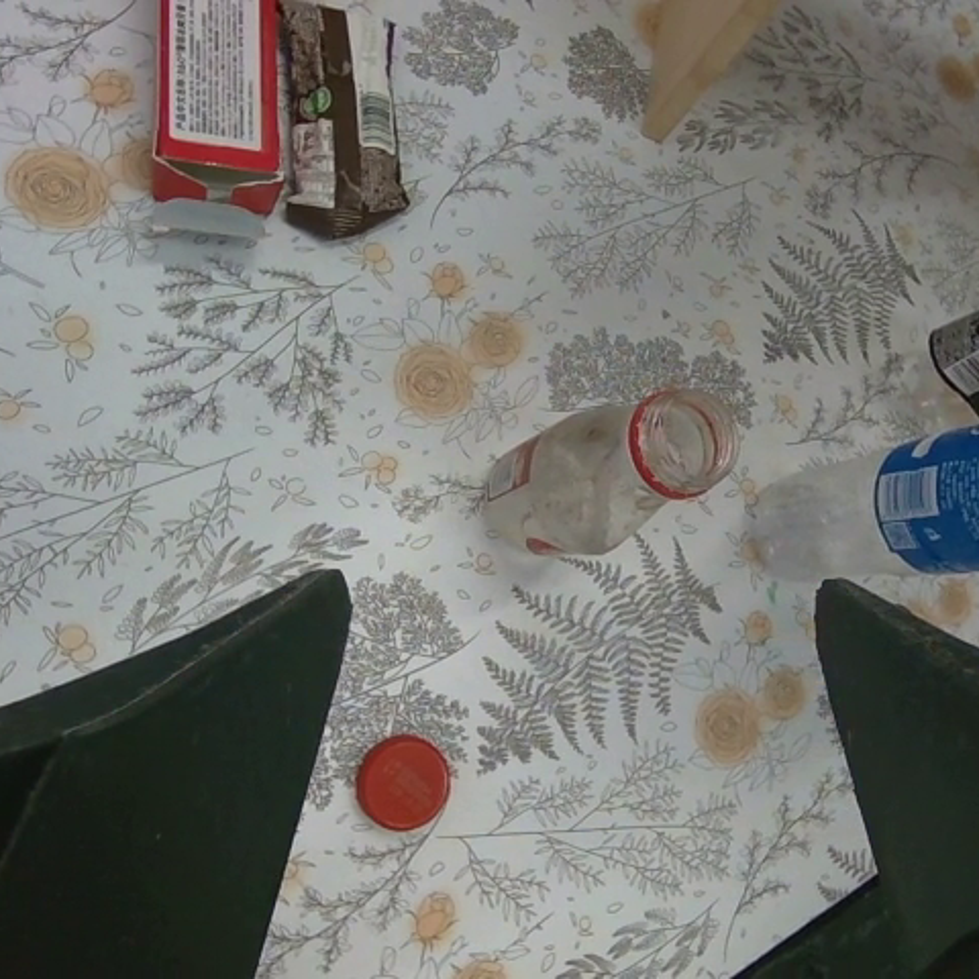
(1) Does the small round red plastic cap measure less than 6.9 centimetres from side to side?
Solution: Yes
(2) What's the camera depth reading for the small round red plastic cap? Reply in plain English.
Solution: 34.8 centimetres from the camera.
